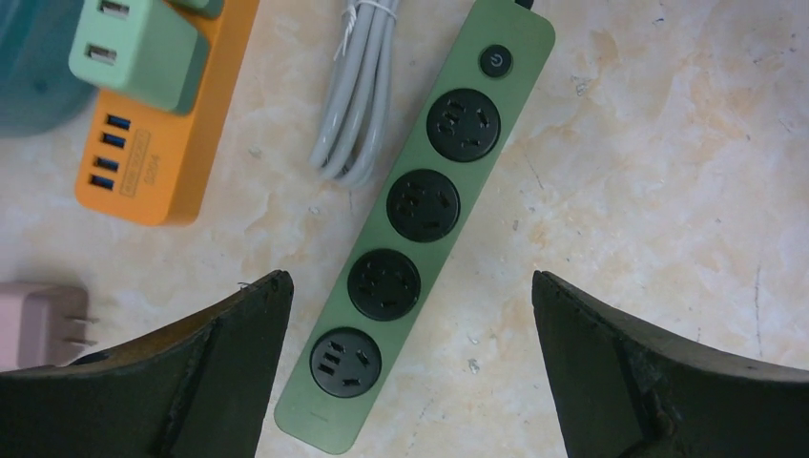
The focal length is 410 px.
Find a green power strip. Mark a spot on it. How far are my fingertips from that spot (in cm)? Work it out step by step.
Where the fingertips would meet: pixel (411, 282), depth ≈ 14.9 cm
Green power strip: pixel (504, 43), depth ≈ 20.3 cm
Forward = object depth - fingertip depth = 20.3 - 14.9 = 5.4 cm
Right of the fingertips ≈ 4.6 cm
Down from the fingertips ≈ -11.1 cm
Straight-line distance = sqrt(forward^2 + right^2 + down^2) = sqrt(5.4^2 + 4.6^2 + (-11.1)^2) = 13.2 cm
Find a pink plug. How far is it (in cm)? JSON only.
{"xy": [43, 309], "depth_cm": 21.1}
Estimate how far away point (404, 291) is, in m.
0.207
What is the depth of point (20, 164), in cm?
23.3
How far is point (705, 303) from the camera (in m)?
0.238
